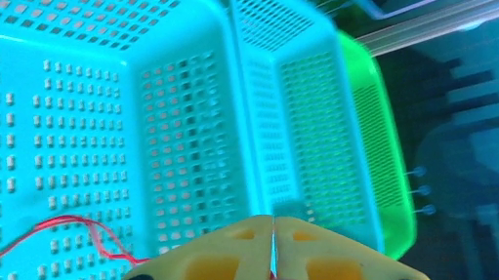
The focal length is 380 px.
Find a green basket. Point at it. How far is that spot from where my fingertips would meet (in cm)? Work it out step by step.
Where the fingertips would meet: pixel (274, 236), depth ≈ 9.3 cm
Green basket: pixel (392, 189), depth ≈ 74.1 cm
Ahead = object depth − fingertip depth = 74.1 − 9.3 = 64.8 cm
Right of the fingertips ≈ 23.8 cm
Down from the fingertips ≈ 14.7 cm
Distance = √(ahead² + right² + down²) = √(64.8² + 23.8² + 14.7²) = 70.6 cm
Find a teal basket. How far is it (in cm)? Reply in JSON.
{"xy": [299, 93], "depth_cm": 58.2}
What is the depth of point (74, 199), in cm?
28.7
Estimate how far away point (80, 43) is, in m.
0.315
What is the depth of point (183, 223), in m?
0.320
